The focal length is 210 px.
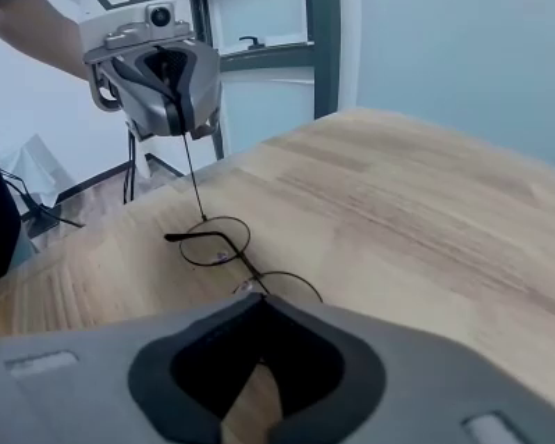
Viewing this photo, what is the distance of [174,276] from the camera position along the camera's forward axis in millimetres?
132

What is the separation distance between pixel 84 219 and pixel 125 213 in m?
1.809

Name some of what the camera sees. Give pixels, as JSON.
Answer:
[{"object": "pale wooden table", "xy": [479, 219]}]

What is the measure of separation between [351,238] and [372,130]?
0.280m

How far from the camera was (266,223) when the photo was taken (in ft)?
0.563

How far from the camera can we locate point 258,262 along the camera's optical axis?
14.3cm

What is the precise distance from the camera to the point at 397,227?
0.163m

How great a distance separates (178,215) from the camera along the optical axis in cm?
18.1

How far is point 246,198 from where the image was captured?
19.7cm

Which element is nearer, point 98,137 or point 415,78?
point 415,78

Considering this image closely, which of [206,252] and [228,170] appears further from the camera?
[228,170]

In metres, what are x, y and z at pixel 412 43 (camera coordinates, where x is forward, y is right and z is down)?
(0.534, 0.514, -0.624)

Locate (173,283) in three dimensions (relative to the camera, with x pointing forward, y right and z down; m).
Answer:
(0.128, -0.068, 0.042)

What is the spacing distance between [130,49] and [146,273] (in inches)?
7.30

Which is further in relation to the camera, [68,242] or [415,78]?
[415,78]

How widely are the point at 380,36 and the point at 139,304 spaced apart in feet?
3.328

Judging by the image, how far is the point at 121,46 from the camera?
4.46 inches

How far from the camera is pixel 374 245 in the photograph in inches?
5.94
